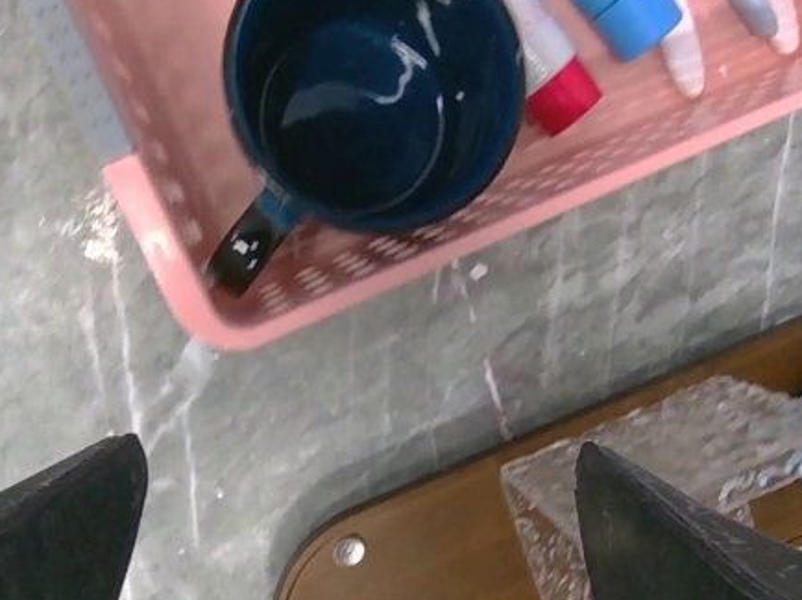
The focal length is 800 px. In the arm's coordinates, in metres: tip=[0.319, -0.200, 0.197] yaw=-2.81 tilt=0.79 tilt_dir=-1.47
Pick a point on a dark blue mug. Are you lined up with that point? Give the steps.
Dark blue mug: pixel (372, 50)
Where the gripper would land if lowered straight down: (276, 354)
Error right in the image ≈ 0.035 m
Error up in the image ≈ 0.117 m
Image right, in the arm's axes = (cos(yaw), sin(yaw)) = (cos(-2.81), sin(-2.81)) = (-0.946, -0.326)
Image up, in the arm's axes = (-sin(yaw), cos(yaw)) = (0.326, -0.946)
Move = error right · image right + error up · image up = 0.035 · (-0.946, -0.326) + 0.117 · (0.326, -0.946) = (0.005, -0.122) m
Goal = tip + move = (0.319, -0.200) + (0.005, -0.122) = (0.324, -0.322) m
Length of the move = √(0.005² + (-0.122)²) = 0.122 m
Lined up (within 0.02 m)? 0.122 ≥ 0.02, so no
